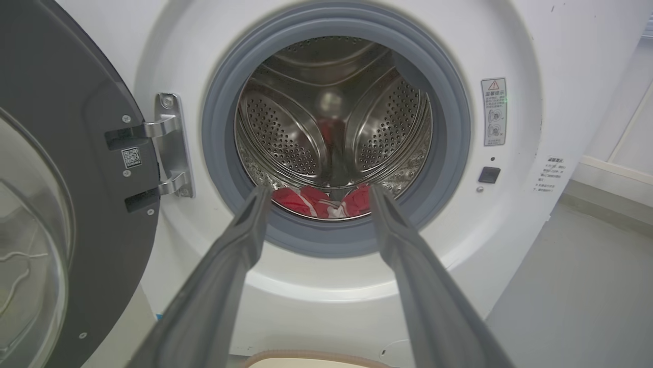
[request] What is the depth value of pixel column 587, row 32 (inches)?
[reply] 9.3 in.
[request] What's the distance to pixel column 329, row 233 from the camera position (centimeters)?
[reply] 43.2 cm.
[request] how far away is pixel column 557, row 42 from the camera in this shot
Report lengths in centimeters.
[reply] 24.2 cm.
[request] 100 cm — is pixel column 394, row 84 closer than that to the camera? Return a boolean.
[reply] True
